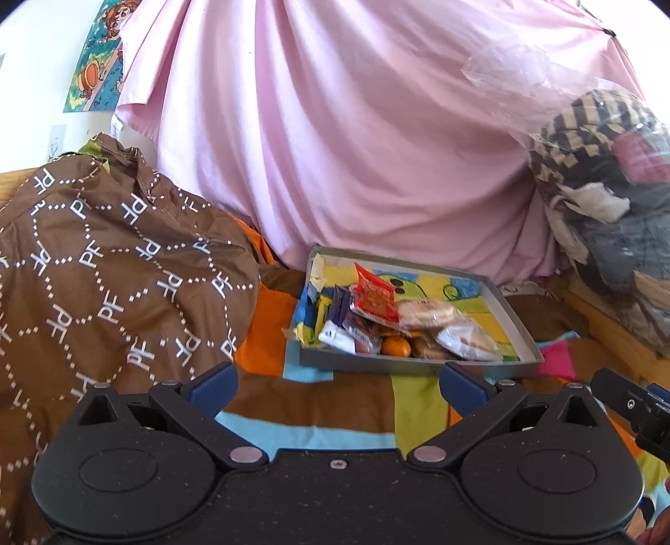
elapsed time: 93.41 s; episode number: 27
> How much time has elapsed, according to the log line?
The elapsed time is 93.41 s.
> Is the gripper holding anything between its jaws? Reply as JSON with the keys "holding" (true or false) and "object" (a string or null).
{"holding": false, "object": null}
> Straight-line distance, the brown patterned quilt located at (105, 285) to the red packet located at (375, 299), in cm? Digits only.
34.5
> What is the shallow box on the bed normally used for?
It is normally used for holding or carrying small items together.
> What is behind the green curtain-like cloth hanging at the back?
The hanging cloth is pink, not green; what's behind it can't be seen.
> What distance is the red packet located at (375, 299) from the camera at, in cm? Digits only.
43.3
